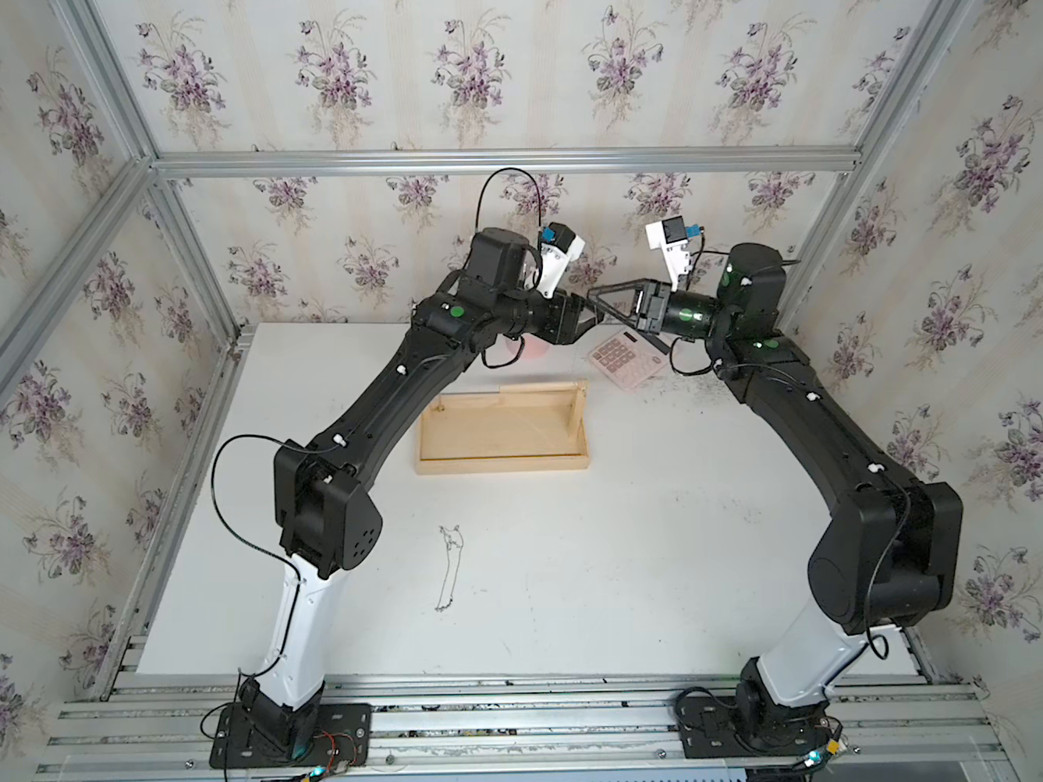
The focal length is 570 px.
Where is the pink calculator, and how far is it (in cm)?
(626, 358), 115.9 cm
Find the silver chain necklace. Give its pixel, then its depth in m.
(454, 541), 0.922 m
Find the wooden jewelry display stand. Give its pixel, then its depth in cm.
(543, 427), 106.7 cm
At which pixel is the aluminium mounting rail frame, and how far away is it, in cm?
(119, 744), 75.1 cm
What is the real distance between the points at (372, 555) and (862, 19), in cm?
100.2
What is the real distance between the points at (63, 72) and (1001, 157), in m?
1.260
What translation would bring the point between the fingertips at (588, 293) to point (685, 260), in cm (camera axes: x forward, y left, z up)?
-4.1, -11.4, 3.6
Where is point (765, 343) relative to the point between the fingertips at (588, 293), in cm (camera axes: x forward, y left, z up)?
-11.0, -18.1, -7.3
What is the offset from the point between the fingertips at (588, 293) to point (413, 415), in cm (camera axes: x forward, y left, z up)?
-17.6, 20.9, -15.0
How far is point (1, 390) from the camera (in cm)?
63.4
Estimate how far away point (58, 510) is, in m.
0.773
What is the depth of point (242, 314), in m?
1.228
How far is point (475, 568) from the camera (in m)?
0.896
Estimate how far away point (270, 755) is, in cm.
67.7
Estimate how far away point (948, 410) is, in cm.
83.8
